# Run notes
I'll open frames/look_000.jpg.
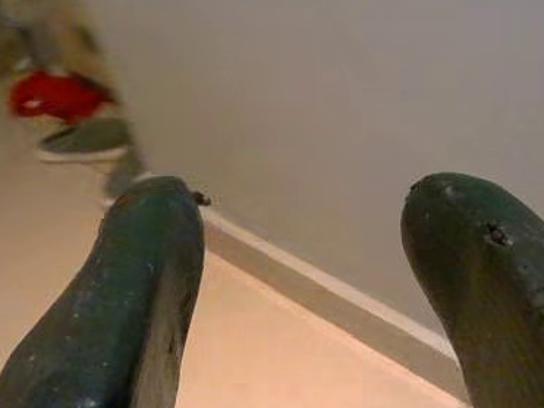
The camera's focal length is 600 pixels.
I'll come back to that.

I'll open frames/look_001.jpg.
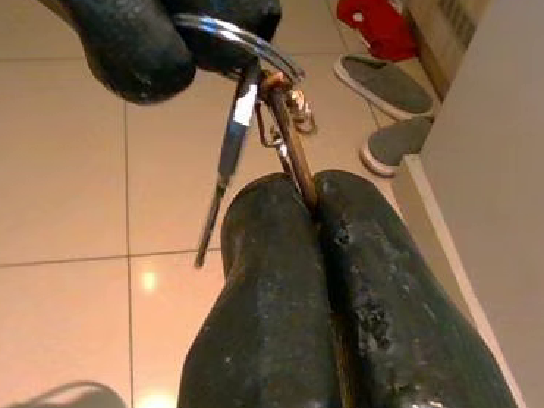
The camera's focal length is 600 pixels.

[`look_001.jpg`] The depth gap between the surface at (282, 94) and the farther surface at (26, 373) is 30.1 in.
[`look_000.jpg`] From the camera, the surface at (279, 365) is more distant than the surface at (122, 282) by 31.3 in.
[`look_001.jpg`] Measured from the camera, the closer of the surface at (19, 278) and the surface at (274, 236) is the surface at (274, 236).
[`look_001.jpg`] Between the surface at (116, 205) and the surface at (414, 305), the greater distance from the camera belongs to the surface at (116, 205).
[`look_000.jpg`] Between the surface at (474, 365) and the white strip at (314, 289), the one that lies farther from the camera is the white strip at (314, 289).
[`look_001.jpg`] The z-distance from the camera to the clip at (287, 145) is 3.5 in.
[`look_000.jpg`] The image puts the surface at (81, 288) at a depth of 2.7 in.
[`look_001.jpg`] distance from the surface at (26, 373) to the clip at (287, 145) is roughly 34.4 in
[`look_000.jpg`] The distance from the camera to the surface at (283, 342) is 34.6 in.
